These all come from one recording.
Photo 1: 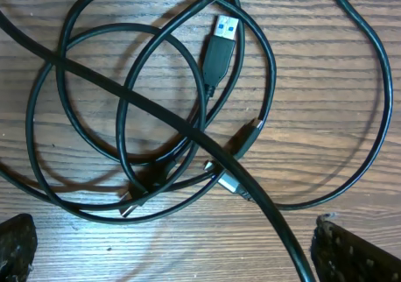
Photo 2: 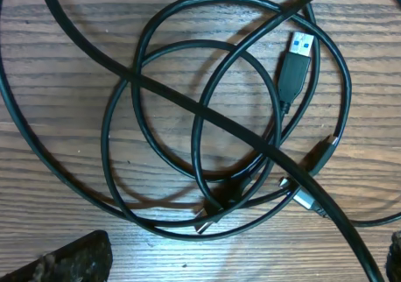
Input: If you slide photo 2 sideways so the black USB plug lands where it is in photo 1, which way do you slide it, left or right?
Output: Left
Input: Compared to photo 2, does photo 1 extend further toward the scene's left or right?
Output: Right
